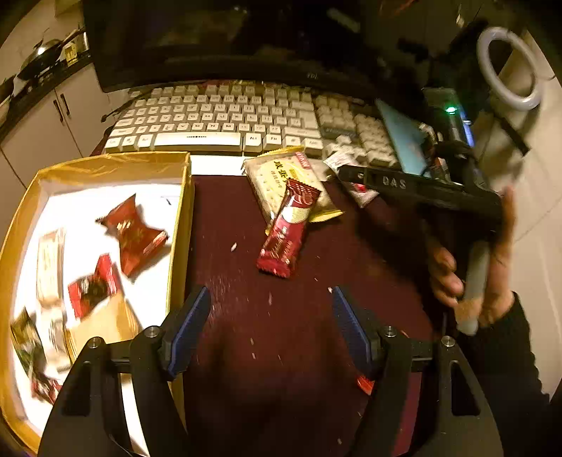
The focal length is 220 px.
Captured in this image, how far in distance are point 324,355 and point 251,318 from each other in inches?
2.57

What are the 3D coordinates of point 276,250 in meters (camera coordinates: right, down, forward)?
(-0.004, 0.018, 0.177)

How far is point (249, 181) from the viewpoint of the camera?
22.3cm

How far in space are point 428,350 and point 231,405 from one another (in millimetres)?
132

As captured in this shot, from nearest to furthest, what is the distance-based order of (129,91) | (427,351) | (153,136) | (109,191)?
(427,351) → (109,191) → (153,136) → (129,91)

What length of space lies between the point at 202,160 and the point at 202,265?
127 mm

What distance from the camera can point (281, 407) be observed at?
0.392 feet

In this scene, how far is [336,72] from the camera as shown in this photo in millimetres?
273

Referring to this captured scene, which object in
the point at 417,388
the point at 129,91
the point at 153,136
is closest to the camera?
the point at 417,388

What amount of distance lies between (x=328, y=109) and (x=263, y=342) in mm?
309

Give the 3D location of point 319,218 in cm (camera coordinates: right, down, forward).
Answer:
(3.6, -0.9, 20.3)

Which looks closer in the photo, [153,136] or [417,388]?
[417,388]

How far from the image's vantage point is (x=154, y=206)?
188 mm

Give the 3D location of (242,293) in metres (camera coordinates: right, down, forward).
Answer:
(-0.030, 0.051, 0.165)

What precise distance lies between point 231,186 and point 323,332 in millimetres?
166

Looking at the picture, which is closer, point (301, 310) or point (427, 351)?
point (427, 351)

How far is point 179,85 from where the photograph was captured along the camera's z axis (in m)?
0.25

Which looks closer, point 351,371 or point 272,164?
point 351,371

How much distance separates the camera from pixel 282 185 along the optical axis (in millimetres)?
210

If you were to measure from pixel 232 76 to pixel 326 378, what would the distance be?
391mm

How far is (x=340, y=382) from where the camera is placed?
0.14m

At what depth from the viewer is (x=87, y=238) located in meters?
0.15

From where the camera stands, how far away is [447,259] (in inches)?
5.83
